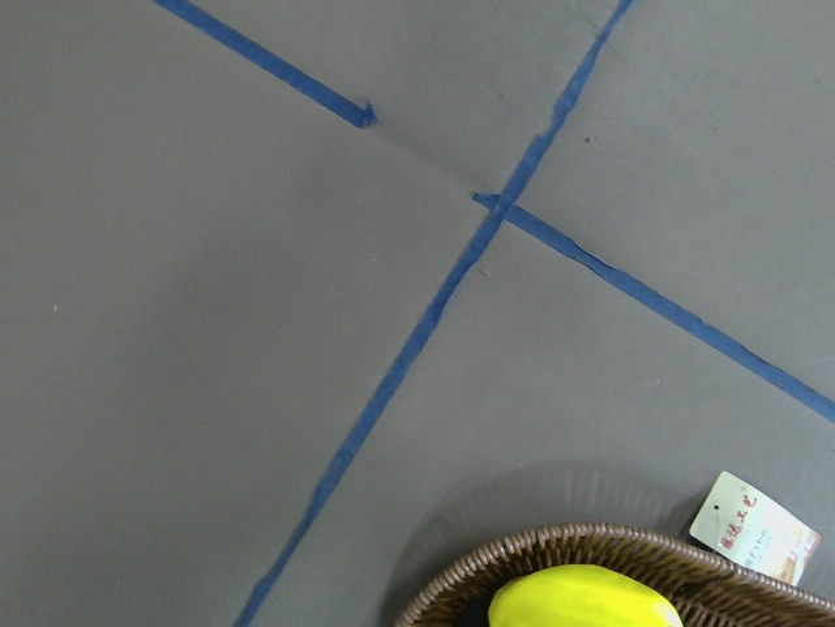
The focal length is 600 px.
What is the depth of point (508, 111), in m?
0.340
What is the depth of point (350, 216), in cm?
34.0
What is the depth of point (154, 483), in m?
0.343
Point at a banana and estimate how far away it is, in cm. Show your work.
Location: (572, 594)
Edge pixels: (495, 595), (662, 595)
Span in pixels = 662 - 495 = 167 px
Real span ≈ 8.1 cm
Depth = focal length · real span / span in pixels = 600 · 8.1 / 167 = 29.1 cm
